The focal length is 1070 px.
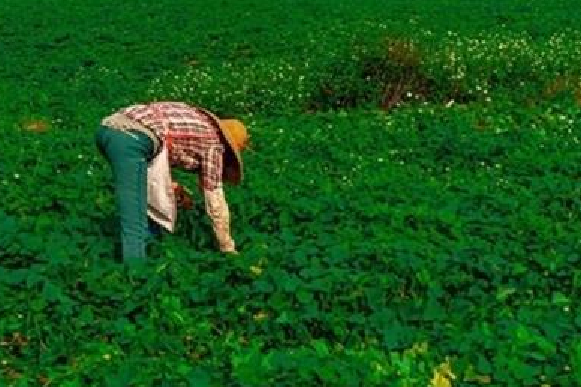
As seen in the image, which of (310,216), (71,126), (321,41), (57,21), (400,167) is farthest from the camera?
(57,21)

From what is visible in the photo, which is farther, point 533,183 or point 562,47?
point 562,47

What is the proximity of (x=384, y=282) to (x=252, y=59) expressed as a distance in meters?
17.7

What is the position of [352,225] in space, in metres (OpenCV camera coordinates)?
(0.52, 0.27, 8.94)

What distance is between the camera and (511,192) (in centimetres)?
1014

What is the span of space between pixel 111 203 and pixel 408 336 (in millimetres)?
4156

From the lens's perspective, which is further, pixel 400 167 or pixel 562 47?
pixel 562 47

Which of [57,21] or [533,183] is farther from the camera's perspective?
[57,21]

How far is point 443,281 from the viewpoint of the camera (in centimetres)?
712

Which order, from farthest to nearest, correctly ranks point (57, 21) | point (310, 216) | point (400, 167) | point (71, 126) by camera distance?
point (57, 21) → point (71, 126) → point (400, 167) → point (310, 216)

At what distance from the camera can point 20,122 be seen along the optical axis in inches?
674

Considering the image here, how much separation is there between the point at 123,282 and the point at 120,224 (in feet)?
3.36

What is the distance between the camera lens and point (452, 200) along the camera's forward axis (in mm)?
9727

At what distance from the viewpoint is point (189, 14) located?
32.6 metres

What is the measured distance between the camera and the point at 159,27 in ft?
96.4

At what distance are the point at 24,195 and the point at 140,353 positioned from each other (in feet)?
13.8

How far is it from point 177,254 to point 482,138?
5.66 m

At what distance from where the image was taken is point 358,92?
668 inches

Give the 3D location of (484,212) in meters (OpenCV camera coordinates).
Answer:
(1.69, 0.16, 9.31)

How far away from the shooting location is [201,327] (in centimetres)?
653

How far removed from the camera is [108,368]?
5696mm

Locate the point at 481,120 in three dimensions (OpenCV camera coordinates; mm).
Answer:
(2474, -941, 13833)

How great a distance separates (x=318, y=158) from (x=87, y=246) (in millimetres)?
4263
